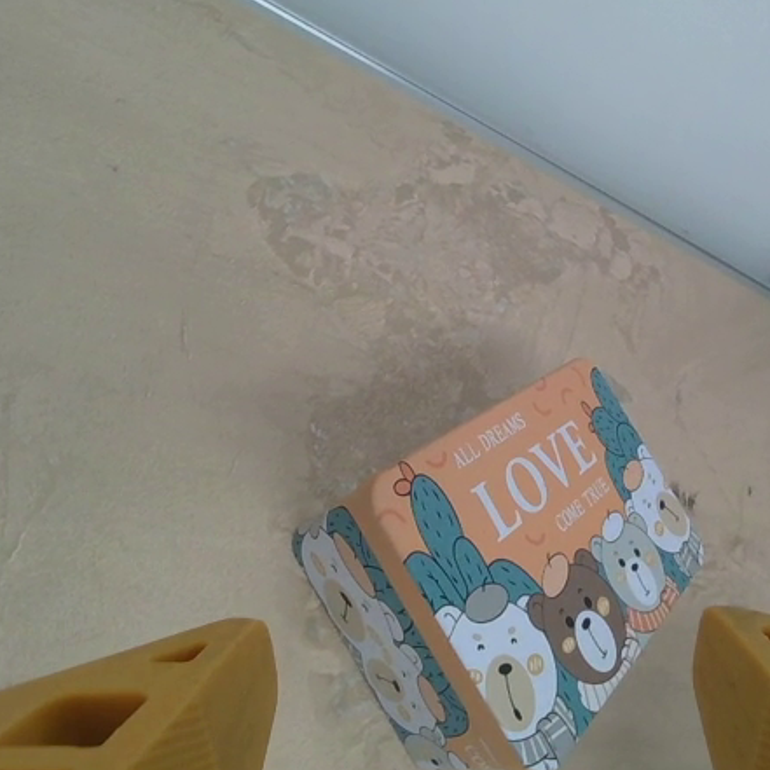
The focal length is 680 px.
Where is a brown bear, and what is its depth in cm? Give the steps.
Position in the image: (578, 608)
Edge pixels: (548, 566), (619, 678)
Span in pixels = sqrt((619 - 548)**2 + (678 - 566)**2) = 133 px
Actual span ~ 5.7 cm
Distance from the camera = focal length * actual span / span in pixels = 680 * 5.7 / 133 = 29.1 cm
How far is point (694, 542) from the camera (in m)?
0.364
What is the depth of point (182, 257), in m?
0.324
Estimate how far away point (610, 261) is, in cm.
58.2
